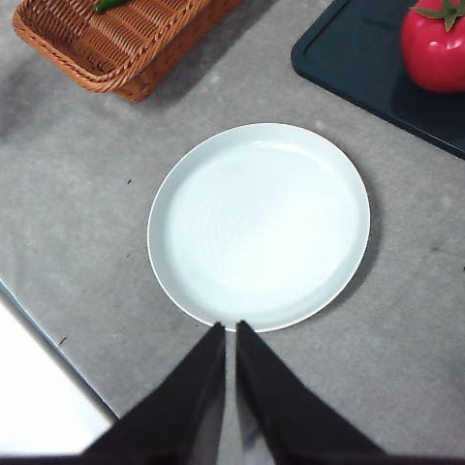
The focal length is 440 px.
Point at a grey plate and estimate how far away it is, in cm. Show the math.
Position in the image: (201, 291)
Edges: (150, 211), (367, 241)
Size in the image = √((367 − 150)² + (241 − 211)²) = 219 px
Physical size ≈ 18.4 cm
Distance = focal length × physical size / size in the image = 440 × 18.4 / 219 = 37.0 cm
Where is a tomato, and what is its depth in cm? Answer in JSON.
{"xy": [456, 44], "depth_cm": 31.7}
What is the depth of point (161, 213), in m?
0.389
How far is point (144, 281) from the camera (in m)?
0.381
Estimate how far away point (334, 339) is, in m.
0.324
